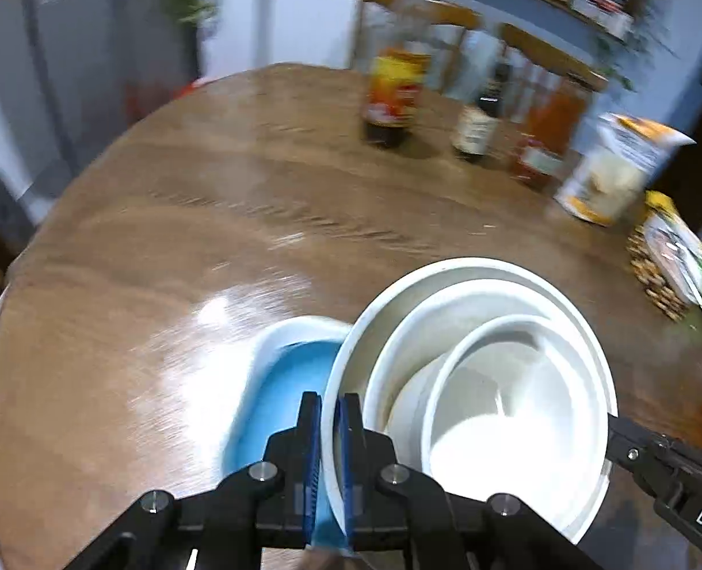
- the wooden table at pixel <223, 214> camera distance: 320 millimeters.
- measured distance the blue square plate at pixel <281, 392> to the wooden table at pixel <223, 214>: 190 millimeters.
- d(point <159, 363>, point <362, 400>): 183 millimeters.
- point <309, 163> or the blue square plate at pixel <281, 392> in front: The blue square plate at pixel <281, 392>.
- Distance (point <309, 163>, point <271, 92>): 205 millimeters.
